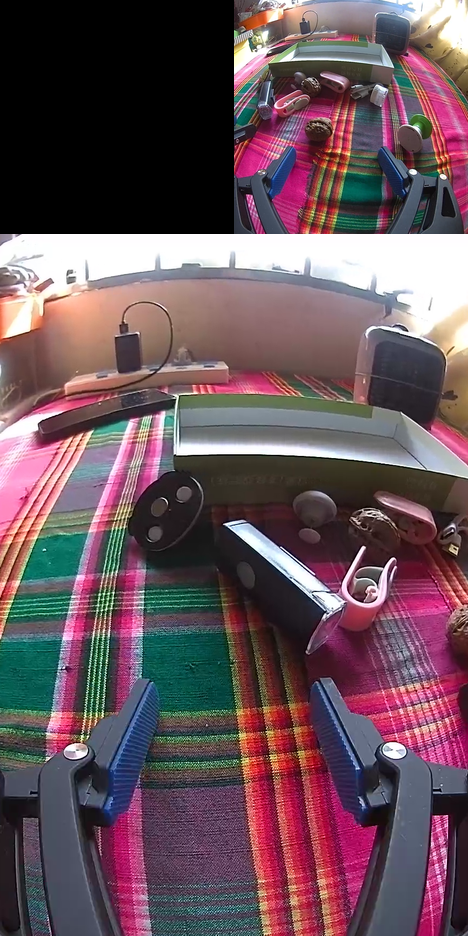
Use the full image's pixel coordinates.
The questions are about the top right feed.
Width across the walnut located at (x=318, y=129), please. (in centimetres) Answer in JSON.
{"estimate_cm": 2.9}
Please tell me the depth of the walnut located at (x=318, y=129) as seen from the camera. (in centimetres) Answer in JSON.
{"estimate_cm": 11.7}
